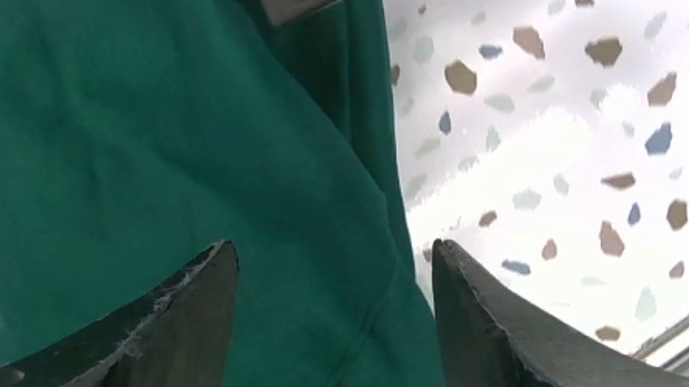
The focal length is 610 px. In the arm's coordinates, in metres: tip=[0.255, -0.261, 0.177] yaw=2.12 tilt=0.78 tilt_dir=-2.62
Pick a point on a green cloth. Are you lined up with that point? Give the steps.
Green cloth: pixel (130, 119)
Spot straight below the gripper: (338, 195)
Offset right in the image ≈ -0.084 m
Offset up in the image ≈ 0.029 m
Image right, in the arm's axes = (cos(yaw), sin(yaw)) = (cos(2.12), sin(2.12)) = (-0.522, 0.853)
Image up, in the arm's axes = (-sin(yaw), cos(yaw)) = (-0.853, -0.522)
Move = offset right × image right + offset up × image up = -0.084 × (-0.522, 0.853) + 0.029 × (-0.853, -0.522) = (0.019, -0.087) m
Target = tip + move = (0.255, -0.261) + (0.019, -0.087) = (0.274, -0.348) m
Length of the move = √(0.019² + (-0.087)²) = 0.089 m
Lined up (within 0.02 m)? 0.089 ≥ 0.02, so no
